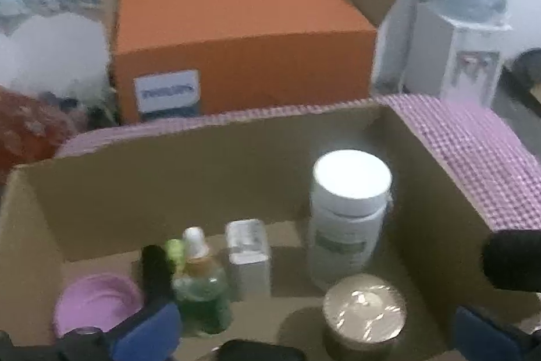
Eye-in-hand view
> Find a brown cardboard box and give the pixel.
(223, 192)
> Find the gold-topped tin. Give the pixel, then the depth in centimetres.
(363, 323), 27.4 centimeters
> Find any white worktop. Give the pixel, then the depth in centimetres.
White worktop not found
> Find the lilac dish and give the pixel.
(99, 305)
